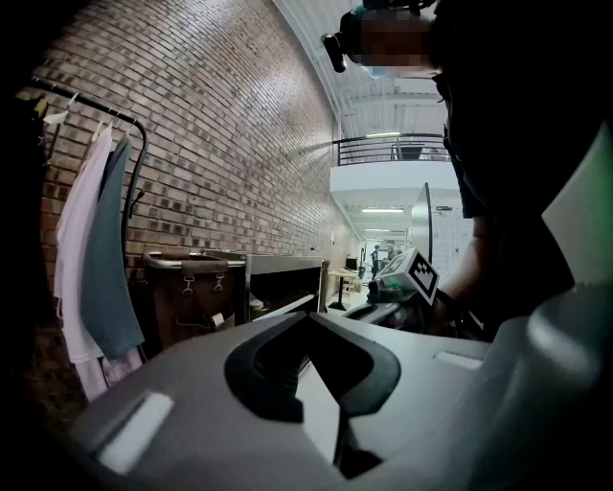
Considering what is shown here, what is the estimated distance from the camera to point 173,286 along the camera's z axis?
1.029 feet

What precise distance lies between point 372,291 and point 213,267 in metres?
0.444

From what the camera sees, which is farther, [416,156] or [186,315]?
[416,156]

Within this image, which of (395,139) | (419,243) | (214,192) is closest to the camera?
(214,192)

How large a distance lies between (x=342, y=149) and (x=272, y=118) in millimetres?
2521

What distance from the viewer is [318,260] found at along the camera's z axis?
3.668ft

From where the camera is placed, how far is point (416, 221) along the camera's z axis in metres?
1.597

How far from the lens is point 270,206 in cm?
132.8

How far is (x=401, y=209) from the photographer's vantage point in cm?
353.0

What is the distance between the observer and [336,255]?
3929 mm

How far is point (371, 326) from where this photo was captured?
7.3 cm

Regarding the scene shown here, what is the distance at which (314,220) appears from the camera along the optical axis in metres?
2.323

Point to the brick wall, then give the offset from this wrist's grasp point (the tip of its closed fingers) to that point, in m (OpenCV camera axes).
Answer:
(220, 125), offset (-0.599, -0.876, 0.629)

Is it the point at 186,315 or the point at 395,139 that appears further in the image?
the point at 395,139

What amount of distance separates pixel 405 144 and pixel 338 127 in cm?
188.0

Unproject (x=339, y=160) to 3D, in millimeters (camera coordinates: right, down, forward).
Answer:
(770, -1975, 3079)

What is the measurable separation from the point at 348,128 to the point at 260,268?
5147mm

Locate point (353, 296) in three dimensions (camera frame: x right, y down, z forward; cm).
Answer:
(133.4, 147.8, 385.8)
